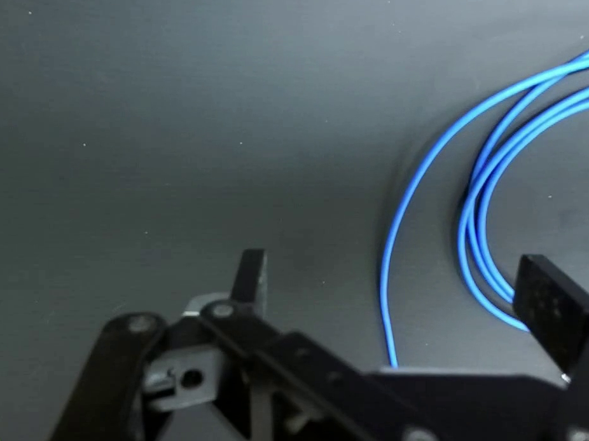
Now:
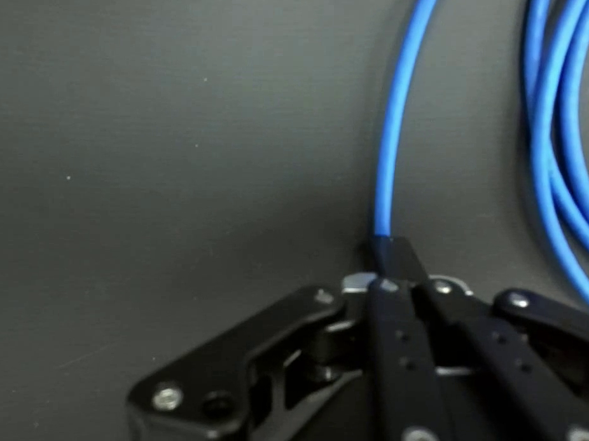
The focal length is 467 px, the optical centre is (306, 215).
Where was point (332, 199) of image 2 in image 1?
[366, 196]
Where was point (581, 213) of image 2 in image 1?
[476, 240]
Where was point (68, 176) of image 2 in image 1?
[243, 144]
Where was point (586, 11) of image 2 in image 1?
[508, 154]
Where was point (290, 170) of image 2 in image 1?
[351, 177]
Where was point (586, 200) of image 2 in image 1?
[480, 235]
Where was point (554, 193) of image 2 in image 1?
[467, 227]
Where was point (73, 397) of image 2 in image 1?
[202, 249]
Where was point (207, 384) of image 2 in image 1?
on the gripper
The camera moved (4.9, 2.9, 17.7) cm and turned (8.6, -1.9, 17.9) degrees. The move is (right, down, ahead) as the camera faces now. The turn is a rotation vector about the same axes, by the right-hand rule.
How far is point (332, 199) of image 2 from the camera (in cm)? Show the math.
In image 1: (366, 196)
Lens distortion: small
Corrected for the turn = (366, 196) rotated by (-8.6, 1.9, -17.9) degrees = (384, 245)
Disparity in x = 384 − 332 = 52 px
Pixels from centre = 384 − 306 = 78 px
Depth = (focal length × move right − pixels from centre × move ahead) / disparity = (467 × 4.9 − 78 × 17.7) / 52 = (2288.3 − 1380.6) / 52 = 907.7 / 52 = 17.5 cm
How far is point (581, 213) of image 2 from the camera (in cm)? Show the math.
In image 1: (476, 240)
Lens distortion: small
Corrected for the turn = (476, 240) rotated by (-8.6, 1.9, -17.9) degrees = (506, 253)
Disparity in x = 506 − 581 = -75 px
Pixels from centre = 506 − 306 = 200 px
Depth = (focal length × move right − pixels from centre × move ahead) / disparity = (467 × 4.9 − 200 × 17.7) / (-75) = (2288.3 − 3540) / (-75) = -1251.7 / (-75) = 16.7 cm
